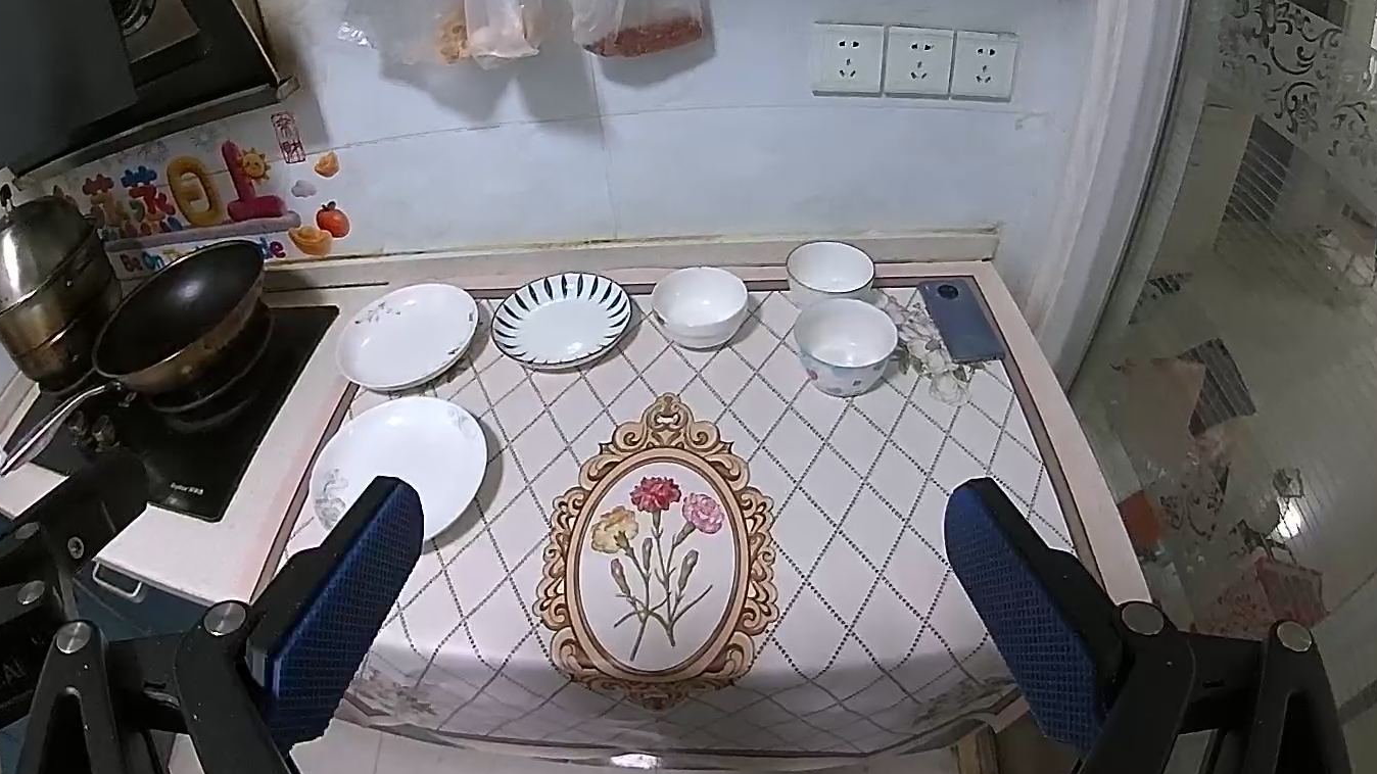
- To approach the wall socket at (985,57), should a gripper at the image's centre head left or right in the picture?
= right
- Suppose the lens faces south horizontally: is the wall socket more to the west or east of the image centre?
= west
